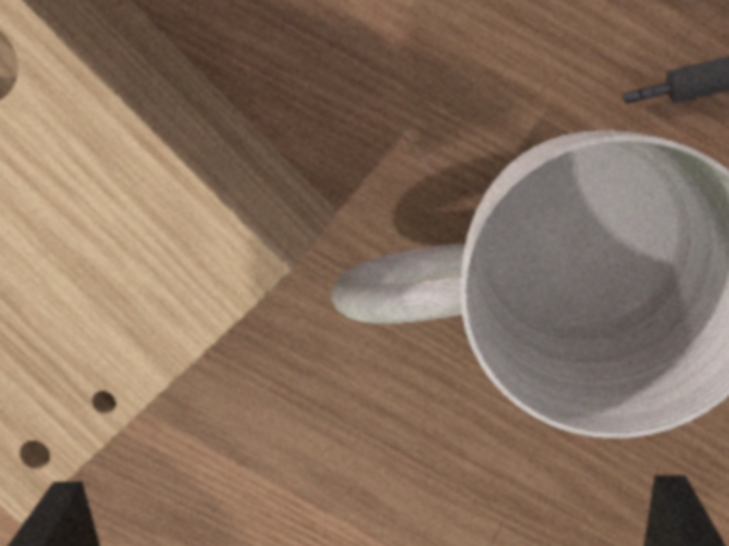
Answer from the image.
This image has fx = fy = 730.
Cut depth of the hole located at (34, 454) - 0.6 cm
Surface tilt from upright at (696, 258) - 9°
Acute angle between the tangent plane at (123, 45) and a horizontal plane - 90°
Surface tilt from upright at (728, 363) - 2°
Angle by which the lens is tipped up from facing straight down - 18°
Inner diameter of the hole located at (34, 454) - 0.8 cm
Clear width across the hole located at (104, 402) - 0.6 cm
